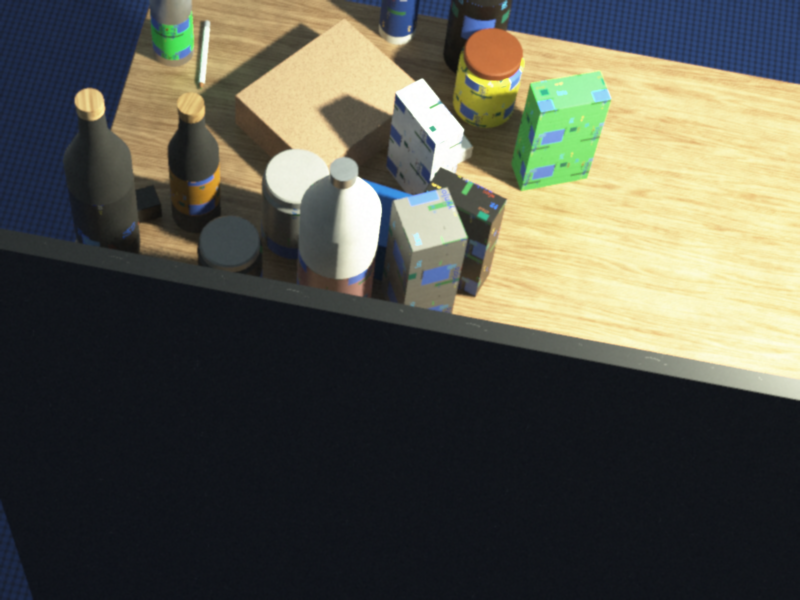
(1) how far away is the jar at (488,78) from the camera in this shot
(in metres) Digits only.
Solution: 2.17
(2) I need the actual distance from the point at (312,7) to the pencil at (204,53), not the on-screen one. (in metres) Digits only.
Solution: 0.16
(3) Give me the depth of the bottle at (193,168). (in metres) Digits only.
Solution: 2.03
(4) Depth of the pencil at (204,53) from the viewer, in metres? Digits only.
Solution: 2.28
(5) What's the camera's distance to the point at (306,119), in metres? Digits only.
Solution: 2.17
(6) From the jar at (488,78), how far is the cube at (148,204), in metres? Digits only.
Solution: 0.44
(7) Guess how far the point at (341,13) is from the lens. (in metres) Digits only.
Solution: 2.33
(8) Distance of the cube at (148,204) from the lens, in metres? Digits only.
Solution: 2.13
